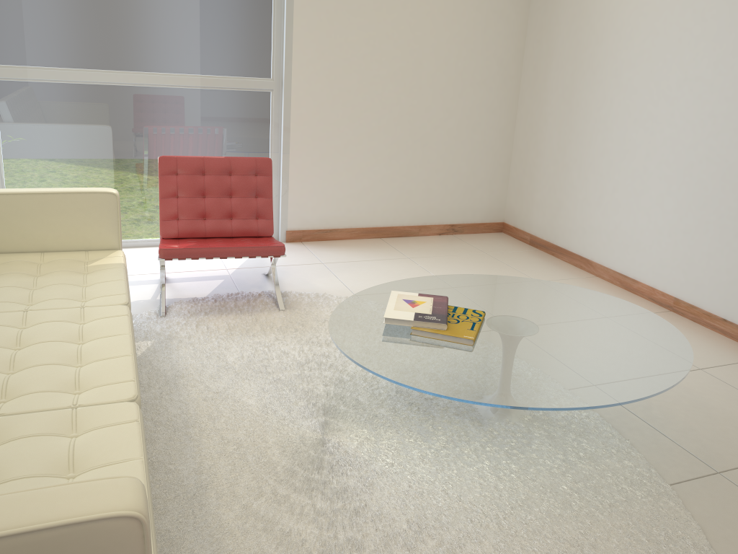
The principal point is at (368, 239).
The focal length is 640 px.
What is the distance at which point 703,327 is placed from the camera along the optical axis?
3.92 meters

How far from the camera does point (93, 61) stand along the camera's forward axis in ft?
14.3

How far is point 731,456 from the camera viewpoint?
8.42ft

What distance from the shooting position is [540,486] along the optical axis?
229 cm

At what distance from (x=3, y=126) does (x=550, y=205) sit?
409 centimetres

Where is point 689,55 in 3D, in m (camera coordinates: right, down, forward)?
(1.99, -1.14, 3.95)

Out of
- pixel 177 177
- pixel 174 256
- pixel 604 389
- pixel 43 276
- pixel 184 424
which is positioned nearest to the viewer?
pixel 604 389

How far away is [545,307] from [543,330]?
286mm

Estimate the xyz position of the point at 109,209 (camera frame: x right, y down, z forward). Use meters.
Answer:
(-1.30, -0.15, 3.20)

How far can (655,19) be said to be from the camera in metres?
4.18

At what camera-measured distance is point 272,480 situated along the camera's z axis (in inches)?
88.1

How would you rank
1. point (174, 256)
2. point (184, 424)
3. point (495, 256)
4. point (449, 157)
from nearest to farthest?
1. point (184, 424)
2. point (174, 256)
3. point (495, 256)
4. point (449, 157)

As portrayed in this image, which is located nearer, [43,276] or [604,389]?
[604,389]

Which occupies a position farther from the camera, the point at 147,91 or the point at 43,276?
the point at 147,91

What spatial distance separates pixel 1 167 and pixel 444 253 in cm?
325

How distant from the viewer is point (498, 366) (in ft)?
7.59

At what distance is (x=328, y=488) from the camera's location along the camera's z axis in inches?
86.9

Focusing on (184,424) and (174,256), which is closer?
(184,424)

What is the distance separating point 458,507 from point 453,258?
2971 millimetres

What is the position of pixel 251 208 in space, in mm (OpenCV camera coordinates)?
(-740, -192, 4033)

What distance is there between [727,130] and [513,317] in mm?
2001

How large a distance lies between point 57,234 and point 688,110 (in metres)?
3.71

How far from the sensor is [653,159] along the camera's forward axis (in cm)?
425
